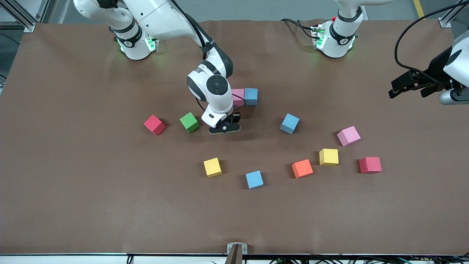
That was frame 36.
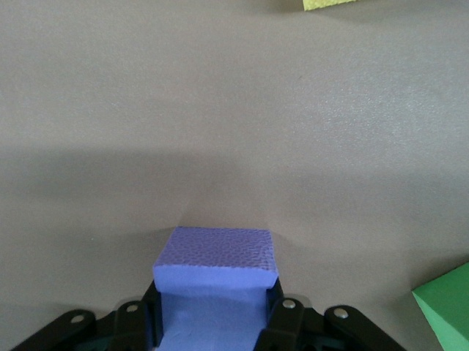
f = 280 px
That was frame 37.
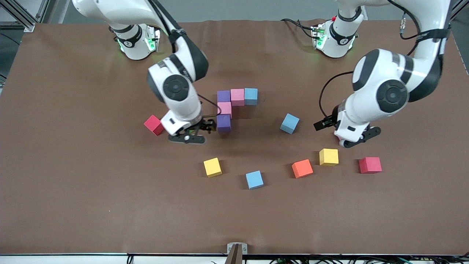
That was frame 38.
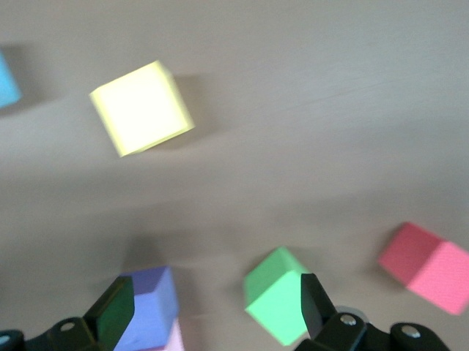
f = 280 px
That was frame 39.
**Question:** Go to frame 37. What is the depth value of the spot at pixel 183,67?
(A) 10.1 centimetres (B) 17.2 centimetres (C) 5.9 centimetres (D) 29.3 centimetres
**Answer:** (B) 17.2 centimetres

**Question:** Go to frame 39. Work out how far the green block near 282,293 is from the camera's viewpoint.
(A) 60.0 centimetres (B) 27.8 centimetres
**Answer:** (B) 27.8 centimetres

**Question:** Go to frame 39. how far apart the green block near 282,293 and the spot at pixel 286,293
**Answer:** 0.4 centimetres

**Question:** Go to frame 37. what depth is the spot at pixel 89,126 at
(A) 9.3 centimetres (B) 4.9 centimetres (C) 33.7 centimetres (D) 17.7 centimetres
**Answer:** (D) 17.7 centimetres

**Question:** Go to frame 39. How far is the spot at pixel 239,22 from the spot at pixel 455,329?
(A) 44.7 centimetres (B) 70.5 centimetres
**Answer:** (A) 44.7 centimetres

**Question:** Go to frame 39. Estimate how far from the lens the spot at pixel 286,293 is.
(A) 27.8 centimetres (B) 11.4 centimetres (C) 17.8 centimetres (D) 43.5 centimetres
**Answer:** (A) 27.8 centimetres

